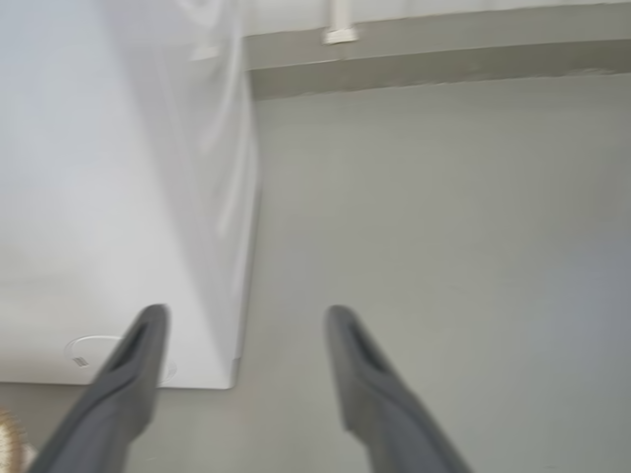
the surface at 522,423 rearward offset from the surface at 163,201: 179 millimeters
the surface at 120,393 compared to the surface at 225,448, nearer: The surface at 120,393
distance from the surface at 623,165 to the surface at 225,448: 708 millimeters
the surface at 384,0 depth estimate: 992 millimeters
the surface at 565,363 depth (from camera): 452 millimeters
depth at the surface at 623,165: 688 millimeters
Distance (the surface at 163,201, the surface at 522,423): 389 millimeters
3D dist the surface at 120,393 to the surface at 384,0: 1116 millimeters
